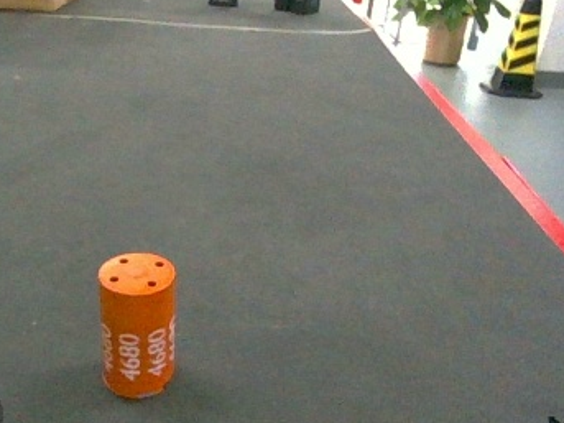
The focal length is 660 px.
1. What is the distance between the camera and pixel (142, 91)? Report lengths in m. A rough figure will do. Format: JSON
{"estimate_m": 0.86}
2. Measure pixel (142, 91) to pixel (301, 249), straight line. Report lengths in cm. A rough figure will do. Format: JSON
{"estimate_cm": 41}
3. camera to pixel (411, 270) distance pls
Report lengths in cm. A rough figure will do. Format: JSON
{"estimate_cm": 54}
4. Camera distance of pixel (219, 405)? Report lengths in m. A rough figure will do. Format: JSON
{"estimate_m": 0.38}
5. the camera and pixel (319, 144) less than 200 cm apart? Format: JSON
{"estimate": true}
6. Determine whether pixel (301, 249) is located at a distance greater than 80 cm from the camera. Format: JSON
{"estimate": false}
